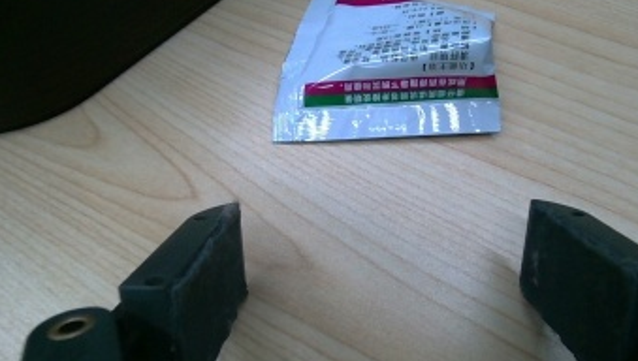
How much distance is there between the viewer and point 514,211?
11.4 cm

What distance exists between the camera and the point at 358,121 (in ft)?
0.420

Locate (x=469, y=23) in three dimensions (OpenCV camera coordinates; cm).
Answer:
(4.6, -4.8, 12.3)

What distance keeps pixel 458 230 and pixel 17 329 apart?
0.383ft

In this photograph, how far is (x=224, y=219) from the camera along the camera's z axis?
0.081 m

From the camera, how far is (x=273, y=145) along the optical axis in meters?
0.132

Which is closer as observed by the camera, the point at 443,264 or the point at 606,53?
the point at 443,264

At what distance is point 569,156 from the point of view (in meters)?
0.123

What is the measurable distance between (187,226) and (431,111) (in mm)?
82

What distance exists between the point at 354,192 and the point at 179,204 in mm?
51

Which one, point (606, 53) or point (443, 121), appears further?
point (606, 53)

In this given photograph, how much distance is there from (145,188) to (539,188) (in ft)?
0.385

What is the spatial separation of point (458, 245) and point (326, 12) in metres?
0.098

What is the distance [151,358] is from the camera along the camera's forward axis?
0.062 m

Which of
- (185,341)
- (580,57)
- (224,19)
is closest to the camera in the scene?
(185,341)

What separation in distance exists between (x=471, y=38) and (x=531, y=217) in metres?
0.061

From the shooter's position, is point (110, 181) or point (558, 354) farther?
point (110, 181)

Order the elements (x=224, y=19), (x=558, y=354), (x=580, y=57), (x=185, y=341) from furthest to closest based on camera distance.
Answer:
(x=224, y=19) > (x=580, y=57) > (x=558, y=354) > (x=185, y=341)

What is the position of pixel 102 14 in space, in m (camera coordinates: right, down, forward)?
(-0.068, -0.052, 0.136)

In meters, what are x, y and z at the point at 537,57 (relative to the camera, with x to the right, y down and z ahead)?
(0.081, -0.046, 0.147)

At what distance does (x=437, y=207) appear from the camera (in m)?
0.116

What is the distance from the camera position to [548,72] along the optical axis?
142mm

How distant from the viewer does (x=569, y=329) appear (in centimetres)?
7.1
